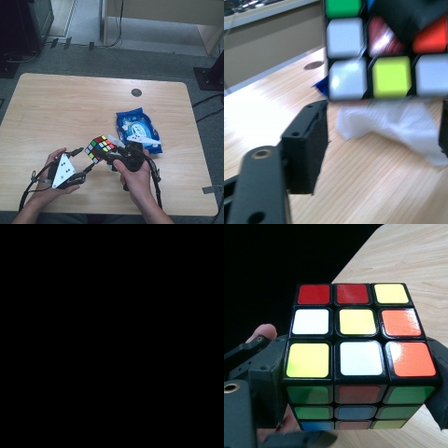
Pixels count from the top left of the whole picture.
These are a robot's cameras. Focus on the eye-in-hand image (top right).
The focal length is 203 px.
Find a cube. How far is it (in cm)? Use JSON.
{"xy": [390, 74], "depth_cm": 9.8}
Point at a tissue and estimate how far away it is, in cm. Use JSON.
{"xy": [390, 126], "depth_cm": 21.9}
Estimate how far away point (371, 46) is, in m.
0.10
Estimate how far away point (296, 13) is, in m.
1.55
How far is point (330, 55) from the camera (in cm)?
10.2
